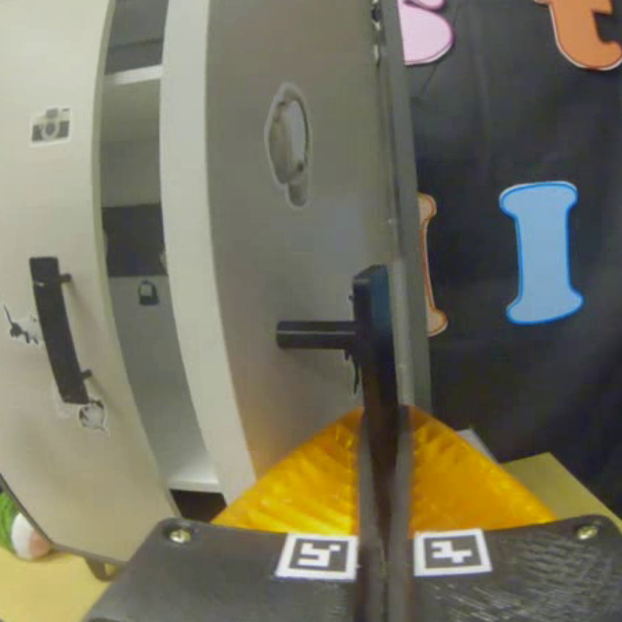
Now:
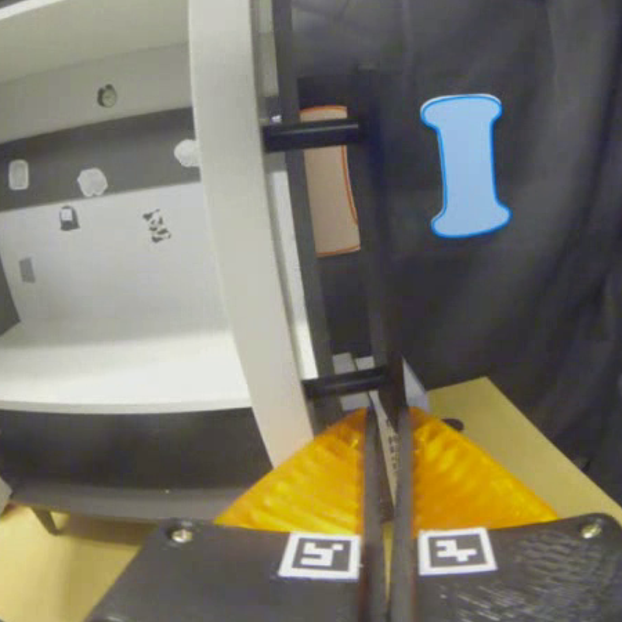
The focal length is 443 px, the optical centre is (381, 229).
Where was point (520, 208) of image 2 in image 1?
[592, 293]
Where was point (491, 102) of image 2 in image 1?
[567, 189]
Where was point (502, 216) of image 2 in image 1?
[575, 302]
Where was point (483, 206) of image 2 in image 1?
[557, 293]
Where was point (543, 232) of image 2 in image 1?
[614, 316]
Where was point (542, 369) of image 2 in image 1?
[604, 445]
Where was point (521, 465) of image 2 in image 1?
hidden
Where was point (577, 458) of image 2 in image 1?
out of view
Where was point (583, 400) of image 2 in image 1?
out of view
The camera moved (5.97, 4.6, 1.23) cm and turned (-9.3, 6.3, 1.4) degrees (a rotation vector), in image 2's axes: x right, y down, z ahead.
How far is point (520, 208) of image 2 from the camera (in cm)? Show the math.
In image 1: (592, 293)
Lens distortion: too large to triangulate
Estimated depth ≈ 89.5 cm
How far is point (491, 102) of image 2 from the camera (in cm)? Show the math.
In image 1: (567, 189)
Lens distortion: too large to triangulate
Estimated depth ≈ 83.9 cm
